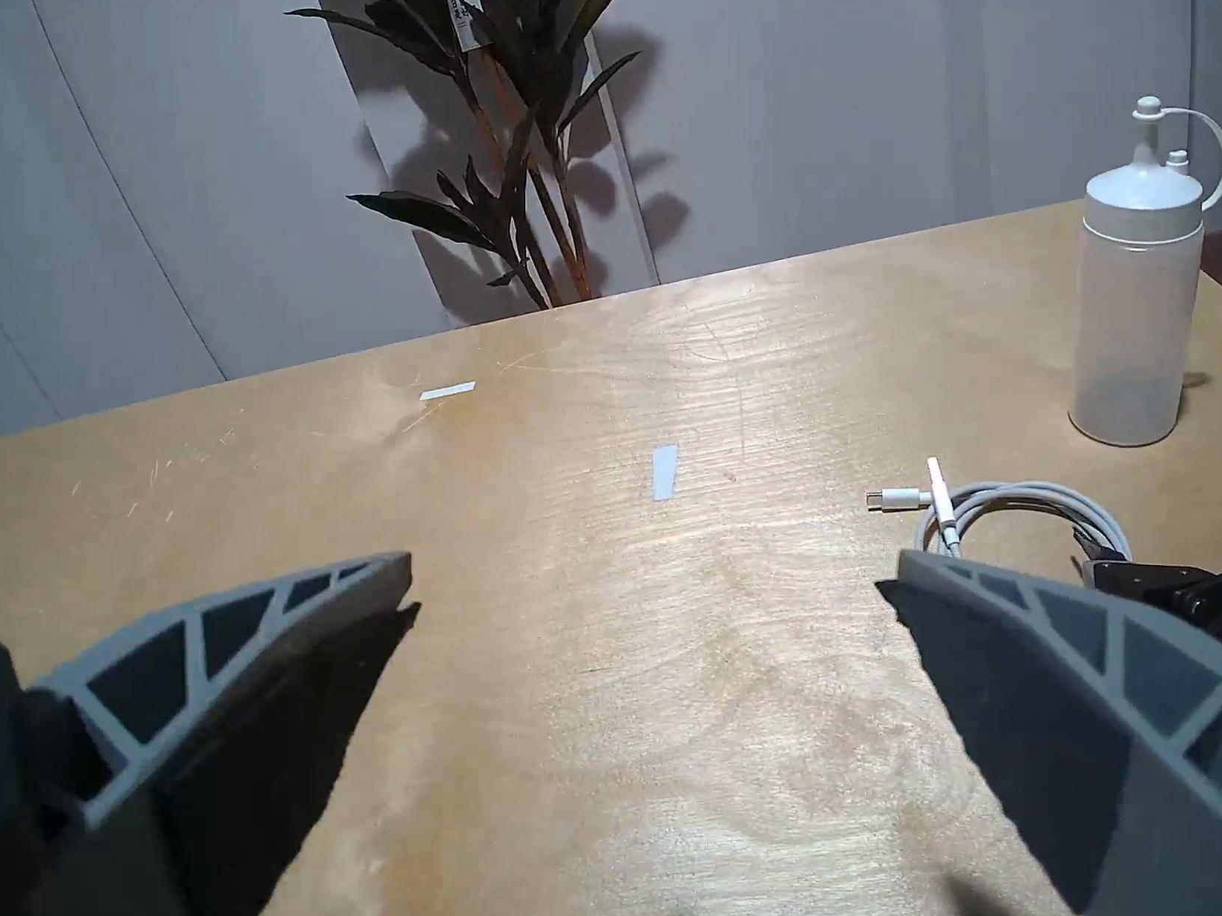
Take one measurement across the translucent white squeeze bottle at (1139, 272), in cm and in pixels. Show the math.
True span: about 5.2 cm
Opposite edges: (1080, 259), (1198, 285)
Apparent span = sqrt((1198 - 1080)^2 + (285 - 259)^2) = 121 px
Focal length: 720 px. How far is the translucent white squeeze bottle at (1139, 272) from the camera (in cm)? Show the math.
Depth = focal length * true span / apparent span = 720 * 5.2 / 121 = 30.9 cm
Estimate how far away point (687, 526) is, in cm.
36.5
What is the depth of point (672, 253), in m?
1.882
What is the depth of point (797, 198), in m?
1.805
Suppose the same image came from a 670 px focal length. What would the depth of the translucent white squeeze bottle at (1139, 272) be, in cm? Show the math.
Depth = focal length * true span / apparent span = 670 * 5.2 / 121 = 28.8 cm
